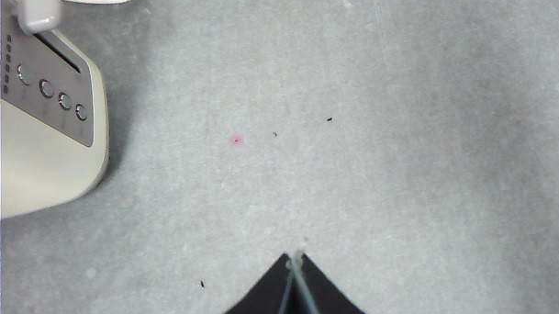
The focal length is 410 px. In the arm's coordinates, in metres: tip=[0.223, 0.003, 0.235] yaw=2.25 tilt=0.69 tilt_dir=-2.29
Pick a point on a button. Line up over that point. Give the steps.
Button: pixel (46, 86)
Going straight down, the gripper lands at: (333, 294)
Gap right in the image ≈ -0.199 m
Gap up in the image ≈ 0.137 m
Image right, in the arm's axes = (cos(yaw), sin(yaw)) = (cos(2.25), sin(2.25)) = (-0.628, 0.778)
Image up, in the arm's axes = (-sin(yaw), cos(yaw)) = (-0.778, -0.628)
Move = gap right × image right + gap up × image up = -0.199 × (-0.628, 0.778) + 0.137 × (-0.778, -0.628) = (0.018, -0.241) m
Goal = tip + move = (0.223, 0.003) + (0.018, -0.241) = (0.241, -0.238) m
Distance to move = √(0.018² + (-0.241)²) = 0.242 m
Already lined up (within 0.02 m)? 0.242 ≥ 0.02, so no
